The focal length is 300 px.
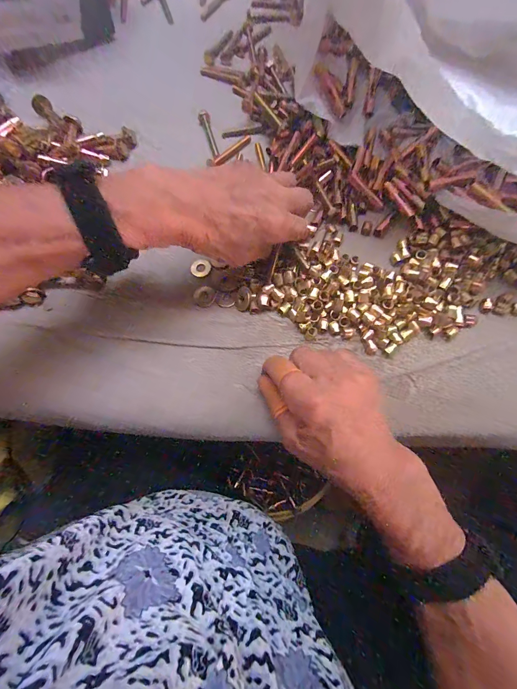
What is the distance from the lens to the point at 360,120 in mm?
319

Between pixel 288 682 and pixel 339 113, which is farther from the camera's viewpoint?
pixel 339 113

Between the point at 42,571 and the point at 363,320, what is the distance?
27.6 cm

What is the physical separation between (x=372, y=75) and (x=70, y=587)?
50.3 cm

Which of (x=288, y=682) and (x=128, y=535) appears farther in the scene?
(x=128, y=535)

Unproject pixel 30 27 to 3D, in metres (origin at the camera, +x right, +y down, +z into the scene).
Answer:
(-0.260, -0.361, 0.342)

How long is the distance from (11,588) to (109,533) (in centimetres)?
8.7

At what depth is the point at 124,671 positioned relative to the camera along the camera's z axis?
0.479 ft

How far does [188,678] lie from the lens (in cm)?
15.2

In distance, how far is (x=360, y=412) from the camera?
20.4 centimetres

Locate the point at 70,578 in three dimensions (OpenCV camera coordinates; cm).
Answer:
(-11.6, 14.4, 18.5)

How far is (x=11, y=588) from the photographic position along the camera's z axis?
0.145 meters

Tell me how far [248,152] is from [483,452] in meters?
0.385

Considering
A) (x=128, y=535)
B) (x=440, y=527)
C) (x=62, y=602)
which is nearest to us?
(x=62, y=602)

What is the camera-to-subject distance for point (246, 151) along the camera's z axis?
1.121 feet

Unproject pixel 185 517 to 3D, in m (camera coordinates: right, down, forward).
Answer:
(-0.075, 0.178, 0.307)

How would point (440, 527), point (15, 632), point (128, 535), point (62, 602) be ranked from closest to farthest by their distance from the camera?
point (15, 632)
point (62, 602)
point (440, 527)
point (128, 535)

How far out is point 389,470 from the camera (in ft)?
0.672

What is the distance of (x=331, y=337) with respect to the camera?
0.276 m

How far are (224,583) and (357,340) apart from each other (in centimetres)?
22.4

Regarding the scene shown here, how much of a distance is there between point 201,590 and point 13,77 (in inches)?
22.53

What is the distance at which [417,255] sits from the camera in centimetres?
28.6

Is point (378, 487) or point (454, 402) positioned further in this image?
point (454, 402)
